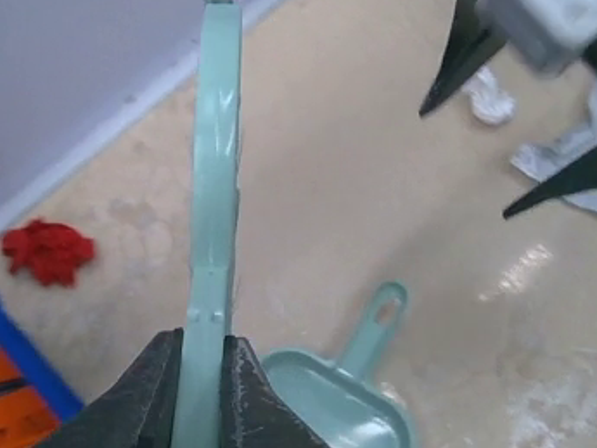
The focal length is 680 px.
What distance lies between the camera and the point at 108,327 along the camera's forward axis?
0.561m

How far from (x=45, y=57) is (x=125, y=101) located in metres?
0.115

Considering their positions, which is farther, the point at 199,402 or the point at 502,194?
the point at 502,194

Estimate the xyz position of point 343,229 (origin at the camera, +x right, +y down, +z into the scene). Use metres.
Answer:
(0.037, 0.005, 0.585)

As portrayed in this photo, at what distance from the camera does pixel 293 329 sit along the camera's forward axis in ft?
1.807

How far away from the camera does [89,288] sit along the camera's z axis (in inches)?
22.71

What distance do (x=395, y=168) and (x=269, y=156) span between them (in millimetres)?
113

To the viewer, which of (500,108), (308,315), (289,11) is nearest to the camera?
(308,315)

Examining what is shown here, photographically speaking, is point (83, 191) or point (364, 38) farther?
point (364, 38)

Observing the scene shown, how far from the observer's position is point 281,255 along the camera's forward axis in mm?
578

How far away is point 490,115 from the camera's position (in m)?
0.600

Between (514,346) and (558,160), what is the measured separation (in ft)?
0.546

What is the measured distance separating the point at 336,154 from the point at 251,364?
0.502 meters

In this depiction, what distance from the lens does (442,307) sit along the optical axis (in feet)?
1.806

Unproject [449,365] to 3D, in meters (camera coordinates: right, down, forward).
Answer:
(0.115, 0.110, 0.531)

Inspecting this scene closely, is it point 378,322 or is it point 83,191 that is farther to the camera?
point 83,191

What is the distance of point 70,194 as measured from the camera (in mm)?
618

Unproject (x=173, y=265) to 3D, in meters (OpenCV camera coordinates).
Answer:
(-0.109, 0.036, 0.581)

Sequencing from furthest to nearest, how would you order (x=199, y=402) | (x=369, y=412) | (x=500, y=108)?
1. (x=500, y=108)
2. (x=369, y=412)
3. (x=199, y=402)

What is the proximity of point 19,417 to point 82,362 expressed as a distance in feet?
0.515

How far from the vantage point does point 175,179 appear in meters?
0.616

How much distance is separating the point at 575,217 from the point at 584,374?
0.428 feet

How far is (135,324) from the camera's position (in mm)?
560
